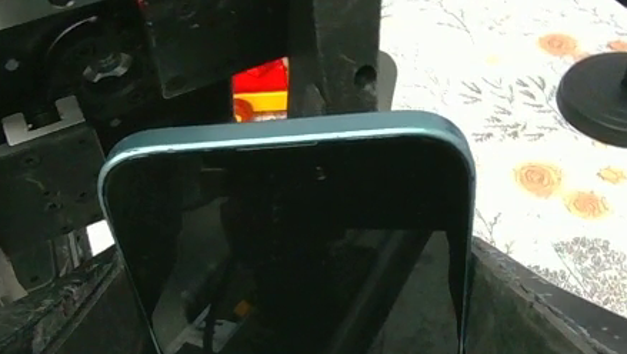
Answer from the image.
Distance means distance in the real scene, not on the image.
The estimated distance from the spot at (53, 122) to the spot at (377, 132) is 4.2 inches.
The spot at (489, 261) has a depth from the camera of 4.9 inches.
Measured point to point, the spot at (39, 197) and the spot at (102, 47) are 1.8 inches apart.
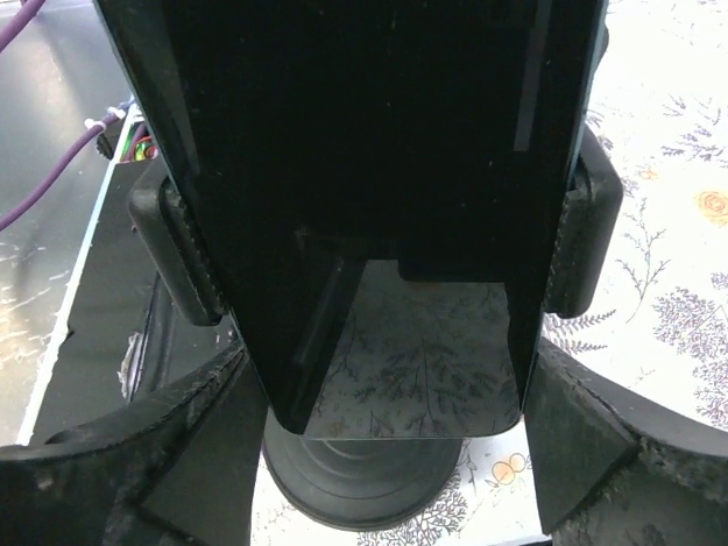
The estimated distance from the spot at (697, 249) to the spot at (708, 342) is 2.9 inches.
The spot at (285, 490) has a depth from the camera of 10.6 inches.
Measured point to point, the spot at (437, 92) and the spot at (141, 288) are 13.6 inches apart.
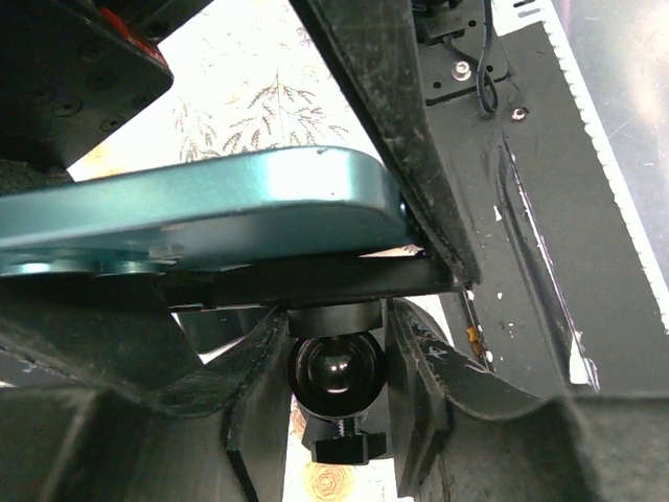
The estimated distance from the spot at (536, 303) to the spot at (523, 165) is 4.0 inches.
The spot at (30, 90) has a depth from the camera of 3.5 inches.
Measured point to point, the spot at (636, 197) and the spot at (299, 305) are 11.7 inches apart.
